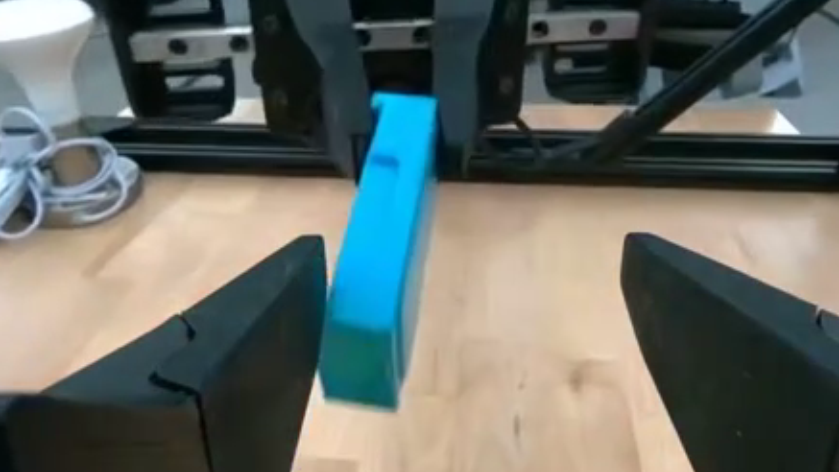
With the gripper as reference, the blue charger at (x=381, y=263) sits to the left.
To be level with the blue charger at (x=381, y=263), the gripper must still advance 0.008 m.
